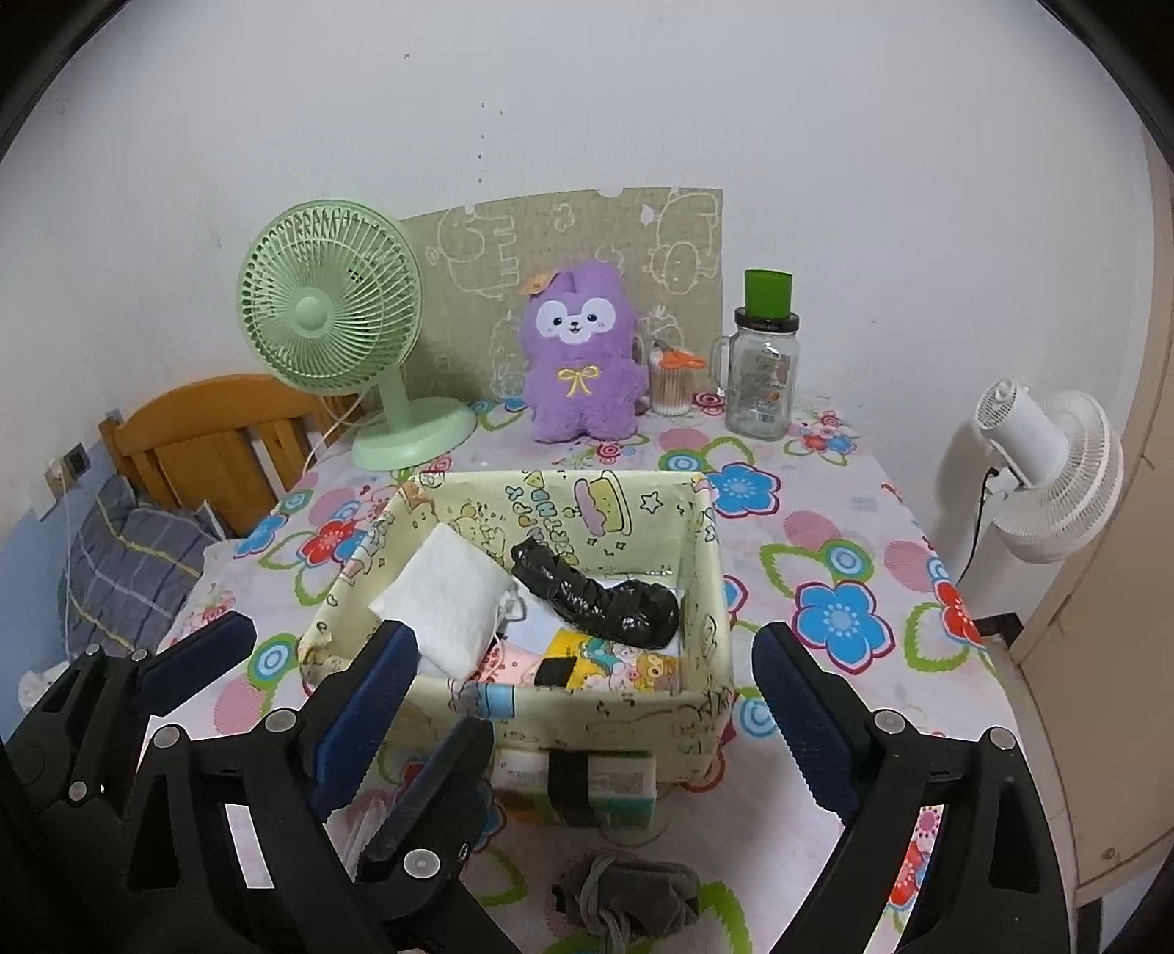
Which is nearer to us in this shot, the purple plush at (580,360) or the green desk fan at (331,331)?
The green desk fan.
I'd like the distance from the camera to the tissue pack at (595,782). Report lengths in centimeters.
16.7 cm from the camera.
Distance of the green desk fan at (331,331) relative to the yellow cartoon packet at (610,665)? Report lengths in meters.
0.383 m
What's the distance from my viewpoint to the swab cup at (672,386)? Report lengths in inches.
About 20.6 in.
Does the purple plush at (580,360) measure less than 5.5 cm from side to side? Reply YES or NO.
NO.
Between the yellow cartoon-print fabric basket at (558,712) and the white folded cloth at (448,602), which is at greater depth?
The white folded cloth is the farther one.
